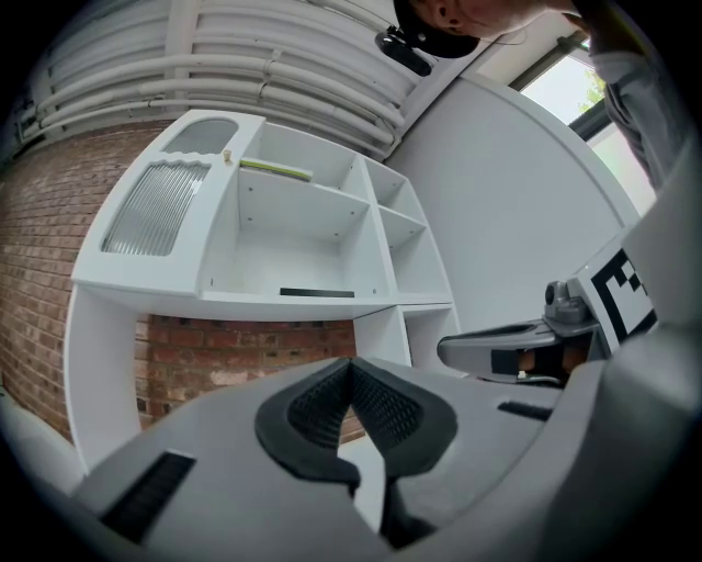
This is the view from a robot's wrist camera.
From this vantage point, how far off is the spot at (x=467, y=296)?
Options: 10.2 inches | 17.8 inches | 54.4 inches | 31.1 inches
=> 31.1 inches
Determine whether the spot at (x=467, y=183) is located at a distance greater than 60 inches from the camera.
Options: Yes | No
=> No
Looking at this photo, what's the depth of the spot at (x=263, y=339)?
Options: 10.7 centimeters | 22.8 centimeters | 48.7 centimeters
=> 48.7 centimeters
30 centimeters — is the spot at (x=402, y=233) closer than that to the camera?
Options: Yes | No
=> No
